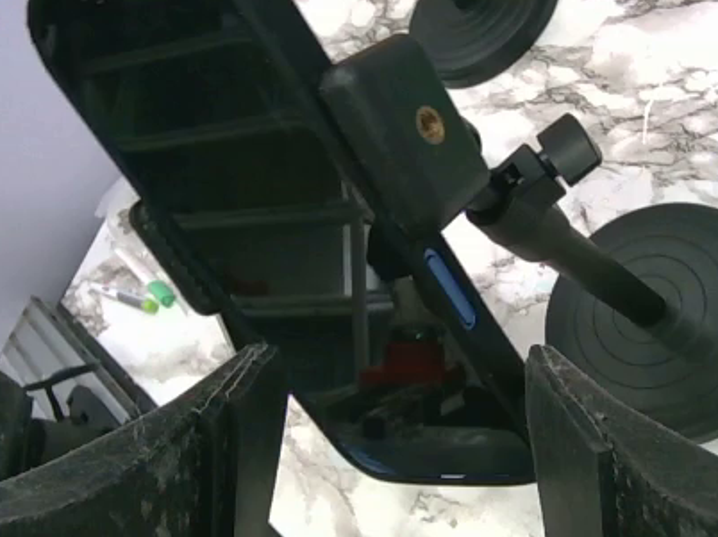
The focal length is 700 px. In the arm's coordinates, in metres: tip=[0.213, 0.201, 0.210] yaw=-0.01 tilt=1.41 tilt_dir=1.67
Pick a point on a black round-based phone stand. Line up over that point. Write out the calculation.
Black round-based phone stand: at (699, 371)
Going straight down, the gripper lands at: (437, 379)
Gap right in the image ~ 0.017 m
Gap up in the image ~ 0.047 m
Image right, in the arm's axes = (cos(yaw), sin(yaw)) = (cos(-0.01), sin(-0.01)) = (1.000, -0.010)
Image up, in the arm's axes = (-sin(yaw), cos(yaw)) = (0.010, 1.000)
Move = gap right * image right + gap up * image up = 0.017 * (1.000, -0.010) + 0.047 * (0.010, 1.000) = (0.017, 0.047) m
Target = tip + move = (0.213, 0.201) + (0.017, 0.047) = (0.230, 0.248) m
Length of the move = sqrt(0.017**2 + 0.047**2) = 0.050 m
Lined up to begin with (within 0.02 m)? 0.050 >= 0.02, so no
